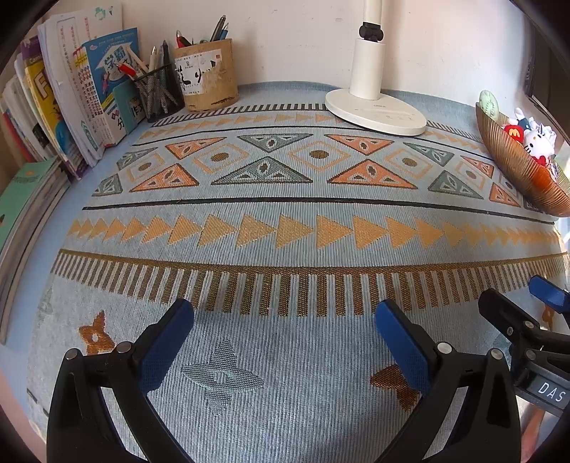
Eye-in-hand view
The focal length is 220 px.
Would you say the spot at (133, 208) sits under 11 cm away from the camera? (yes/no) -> No
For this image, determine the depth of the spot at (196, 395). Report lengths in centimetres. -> Roughly 8.7 cm
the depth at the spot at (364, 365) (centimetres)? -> Roughly 9.5 cm
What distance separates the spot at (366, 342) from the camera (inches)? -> Roughly 4.0 in
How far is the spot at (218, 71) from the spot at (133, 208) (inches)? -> Roughly 9.4 in
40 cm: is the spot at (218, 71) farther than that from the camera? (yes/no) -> No
